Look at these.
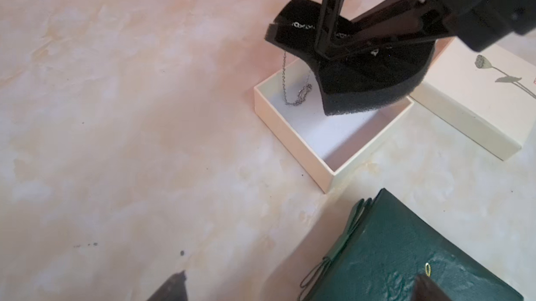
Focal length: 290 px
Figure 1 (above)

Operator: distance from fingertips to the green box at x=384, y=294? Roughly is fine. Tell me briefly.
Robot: Distance from the claw tips to the green box at x=384, y=294 is estimated at 7 cm.
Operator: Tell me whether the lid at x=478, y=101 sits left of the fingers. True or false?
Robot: false
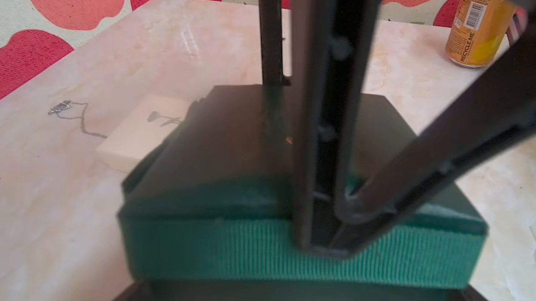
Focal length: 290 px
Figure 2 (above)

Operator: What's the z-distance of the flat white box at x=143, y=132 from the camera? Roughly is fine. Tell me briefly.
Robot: The estimated depth of the flat white box at x=143, y=132 from the camera is 31 cm.
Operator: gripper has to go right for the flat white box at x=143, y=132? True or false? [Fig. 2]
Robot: false
